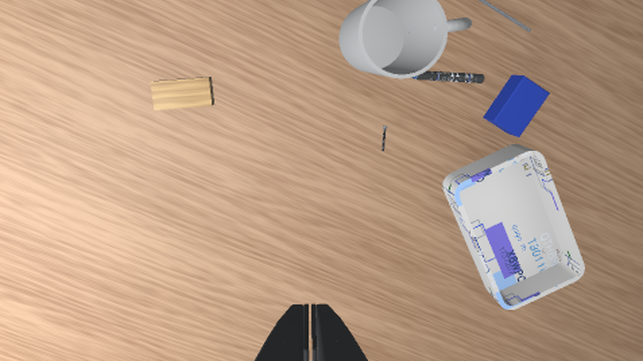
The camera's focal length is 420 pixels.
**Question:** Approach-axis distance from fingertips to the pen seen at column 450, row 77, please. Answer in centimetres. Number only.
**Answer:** 29.5

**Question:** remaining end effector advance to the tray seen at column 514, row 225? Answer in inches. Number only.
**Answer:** 12.1

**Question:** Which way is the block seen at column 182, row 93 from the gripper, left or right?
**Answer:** left

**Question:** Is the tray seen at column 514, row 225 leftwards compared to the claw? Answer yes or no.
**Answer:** No.

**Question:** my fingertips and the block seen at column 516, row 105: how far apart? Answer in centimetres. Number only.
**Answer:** 35.5

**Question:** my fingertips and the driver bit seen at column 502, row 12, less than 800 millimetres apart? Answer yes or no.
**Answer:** Yes.

